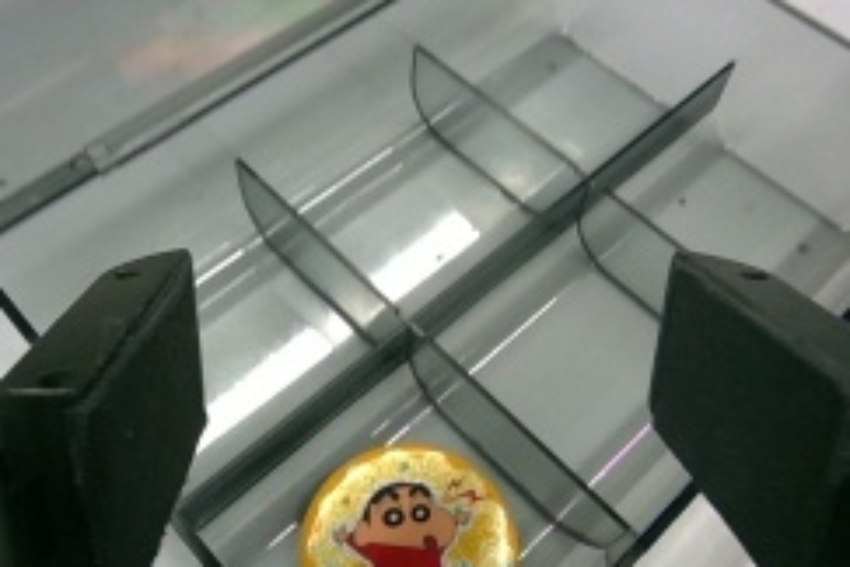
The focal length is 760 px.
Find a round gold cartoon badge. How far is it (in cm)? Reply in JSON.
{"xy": [407, 523], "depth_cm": 15.2}
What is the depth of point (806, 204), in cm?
20.9
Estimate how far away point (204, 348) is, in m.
0.182
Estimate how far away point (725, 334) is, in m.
0.089
